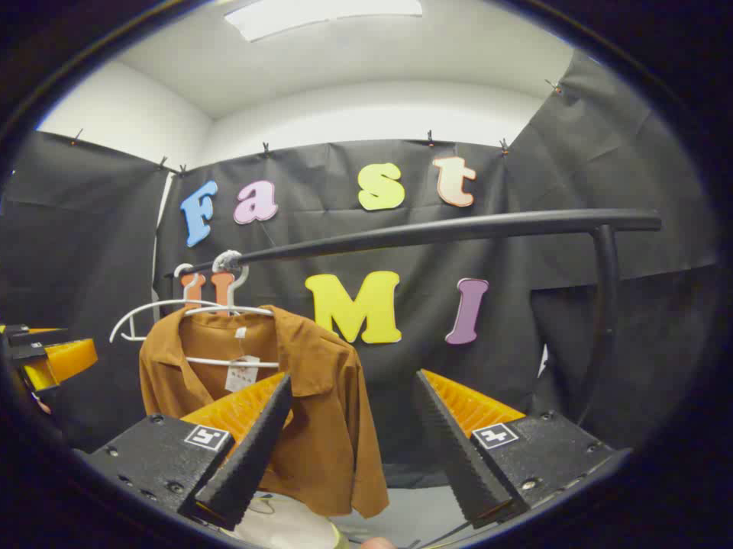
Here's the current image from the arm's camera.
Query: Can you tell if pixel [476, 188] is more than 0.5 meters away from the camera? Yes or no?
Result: Yes.
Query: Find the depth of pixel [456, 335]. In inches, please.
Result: About 36.2 inches from the camera.
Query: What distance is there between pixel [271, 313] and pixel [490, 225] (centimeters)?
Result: They're about 30.8 centimeters apart.
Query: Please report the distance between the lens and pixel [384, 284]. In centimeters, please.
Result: The camera is 93.1 centimeters from pixel [384, 284].
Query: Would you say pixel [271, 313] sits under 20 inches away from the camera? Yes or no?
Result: Yes.
